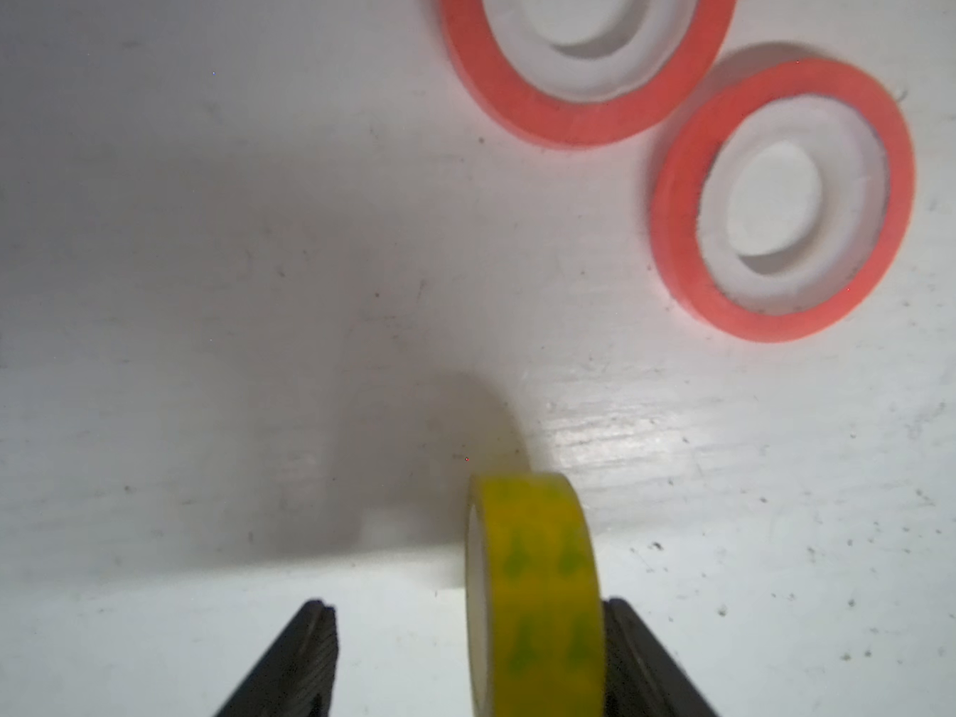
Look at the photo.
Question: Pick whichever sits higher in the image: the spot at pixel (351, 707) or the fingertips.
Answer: the fingertips

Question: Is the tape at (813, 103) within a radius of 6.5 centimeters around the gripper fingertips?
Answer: no

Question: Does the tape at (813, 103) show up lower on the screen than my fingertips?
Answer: no

